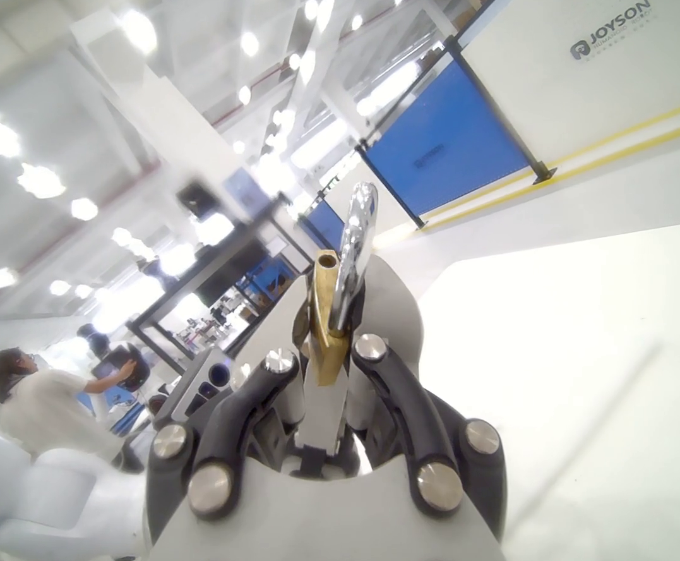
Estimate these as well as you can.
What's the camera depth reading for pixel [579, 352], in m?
About 0.3m.
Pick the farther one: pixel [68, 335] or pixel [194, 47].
Pixel [68, 335].
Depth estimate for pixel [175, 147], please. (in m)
About 2.3m.
